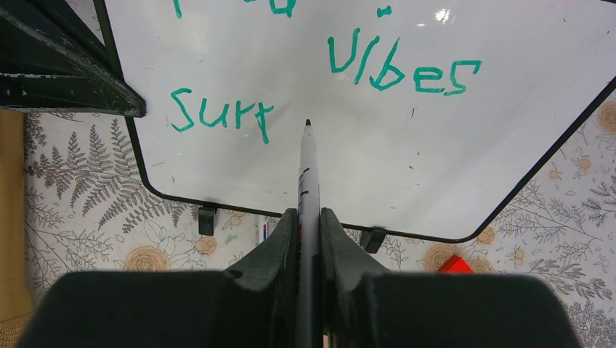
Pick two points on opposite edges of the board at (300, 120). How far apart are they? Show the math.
Real size ≈ 29.9 cm
Endpoints: (134, 120), (582, 120)
Size in pixels = 582 - 134 = 448 px
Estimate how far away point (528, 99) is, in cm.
19.3
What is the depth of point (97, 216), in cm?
28.3
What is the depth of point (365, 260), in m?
0.087
